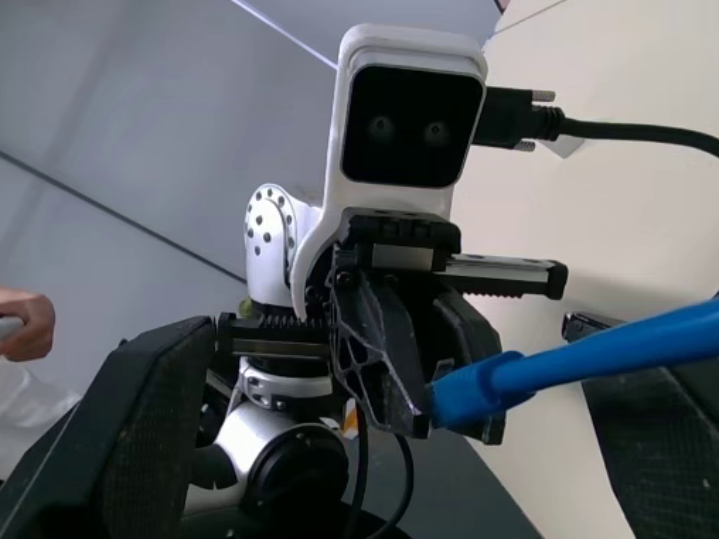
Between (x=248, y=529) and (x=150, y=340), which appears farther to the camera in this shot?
(x=248, y=529)

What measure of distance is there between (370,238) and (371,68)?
0.05 m

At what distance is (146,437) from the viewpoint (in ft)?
0.22

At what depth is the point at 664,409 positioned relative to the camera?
0.07 metres

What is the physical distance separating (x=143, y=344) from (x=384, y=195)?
4.57 inches

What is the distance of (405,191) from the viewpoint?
0.18m

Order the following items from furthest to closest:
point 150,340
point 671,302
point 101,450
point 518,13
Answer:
point 518,13, point 671,302, point 150,340, point 101,450

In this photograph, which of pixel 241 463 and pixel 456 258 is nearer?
pixel 456 258

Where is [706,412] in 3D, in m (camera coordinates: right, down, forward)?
(0.041, 0.017, 0.067)

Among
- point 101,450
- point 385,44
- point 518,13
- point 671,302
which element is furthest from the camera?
point 518,13

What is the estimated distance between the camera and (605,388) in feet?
0.28

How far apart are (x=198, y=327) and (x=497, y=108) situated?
0.459 feet

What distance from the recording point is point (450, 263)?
18.9 cm

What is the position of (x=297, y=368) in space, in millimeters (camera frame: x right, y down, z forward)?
(-35, 56, 314)

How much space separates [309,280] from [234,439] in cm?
16.4

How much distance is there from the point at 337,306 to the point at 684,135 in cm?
12.8

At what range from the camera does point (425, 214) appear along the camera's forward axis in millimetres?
189

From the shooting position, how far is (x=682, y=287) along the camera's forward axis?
283mm

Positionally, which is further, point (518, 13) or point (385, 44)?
point (518, 13)

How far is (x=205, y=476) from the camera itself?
30.1 centimetres

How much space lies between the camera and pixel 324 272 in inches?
7.74

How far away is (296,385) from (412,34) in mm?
205

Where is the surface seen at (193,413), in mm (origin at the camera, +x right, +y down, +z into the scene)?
(-27, 23, 88)
